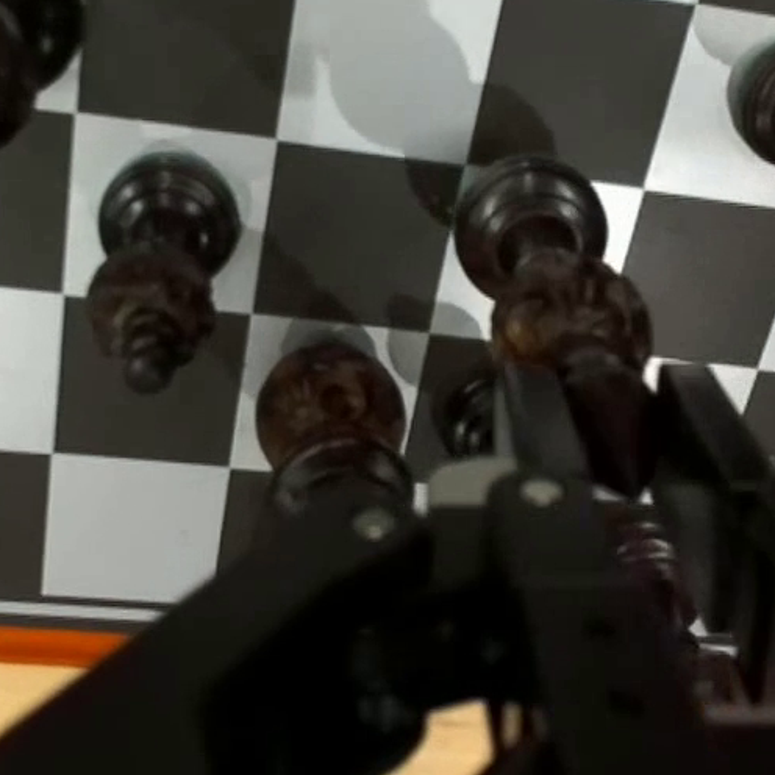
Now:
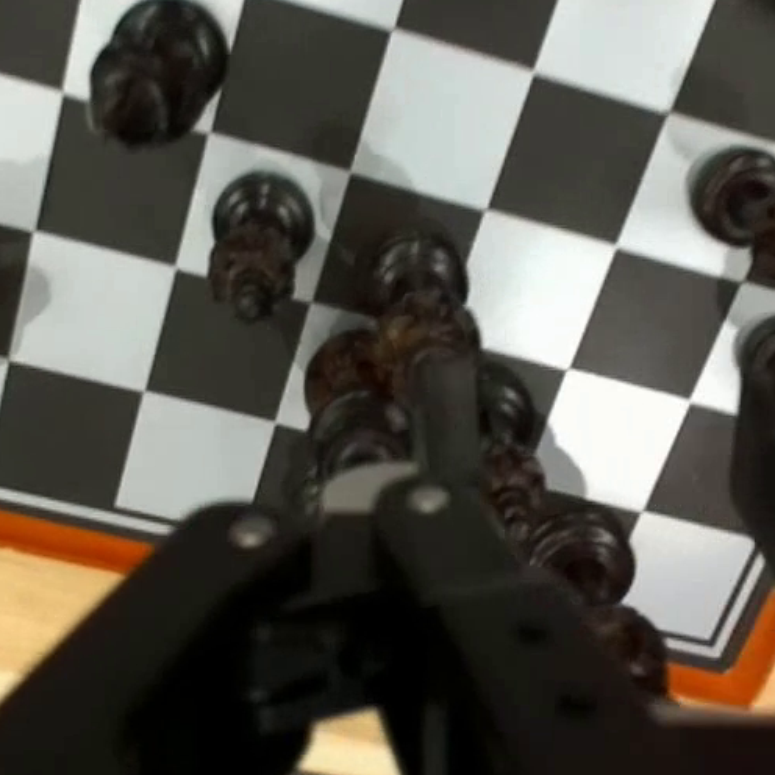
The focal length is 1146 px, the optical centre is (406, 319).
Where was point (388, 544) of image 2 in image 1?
on the gripper
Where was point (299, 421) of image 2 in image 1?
[258, 463]
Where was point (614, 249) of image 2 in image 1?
[641, 192]
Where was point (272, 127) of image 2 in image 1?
[159, 94]
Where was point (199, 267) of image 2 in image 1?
[93, 291]
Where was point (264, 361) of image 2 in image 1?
[202, 395]
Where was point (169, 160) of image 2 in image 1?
[26, 154]
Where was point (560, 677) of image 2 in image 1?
on the gripper
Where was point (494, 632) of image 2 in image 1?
on the gripper
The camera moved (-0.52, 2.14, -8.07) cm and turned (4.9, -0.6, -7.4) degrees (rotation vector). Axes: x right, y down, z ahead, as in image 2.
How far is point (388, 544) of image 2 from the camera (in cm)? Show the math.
Same point in image 1: it moves with the camera, so can't triangulate
Depth ≈ 11.8 cm
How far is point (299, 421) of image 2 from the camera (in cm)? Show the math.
Same point in image 1: (258, 463)
Lens distortion: small
Without the rotation = (258, 463) rotated by (-4.9, 0.6, 7.4) degrees = (244, 543)
Shift in y = 543 − 421 = 122 px
Pixels from centre = 543 − 319 = 224 px
Depth = (focal length × move down − pixels from centre × move ahead) / shift = (1146 × 2.14 − 224 × (-8.07)) / 122 = (2452.44 − (-1807.68)) / 122 = 4260.12 / 122 = 34.9 cm
